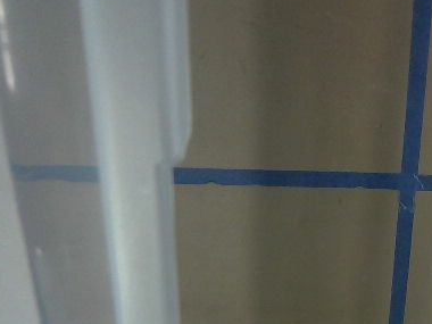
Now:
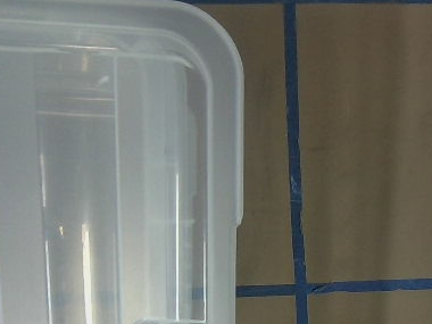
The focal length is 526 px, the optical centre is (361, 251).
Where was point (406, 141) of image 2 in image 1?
out of view
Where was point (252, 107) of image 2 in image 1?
out of view
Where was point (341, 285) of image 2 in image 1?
[56, 170]
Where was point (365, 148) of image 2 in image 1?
out of view
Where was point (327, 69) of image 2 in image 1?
out of view
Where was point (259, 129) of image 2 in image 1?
out of view
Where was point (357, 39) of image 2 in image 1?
out of view
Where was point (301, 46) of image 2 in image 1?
out of view
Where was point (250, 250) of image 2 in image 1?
out of view
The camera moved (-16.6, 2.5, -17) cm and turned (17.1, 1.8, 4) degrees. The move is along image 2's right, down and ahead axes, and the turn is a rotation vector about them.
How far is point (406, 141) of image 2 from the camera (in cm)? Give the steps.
Same point in image 1: out of view, so can't triangulate
Depth: about 44.6 cm
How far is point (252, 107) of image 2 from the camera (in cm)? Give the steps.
Same point in image 1: out of view, so can't triangulate
Depth: about 43.0 cm
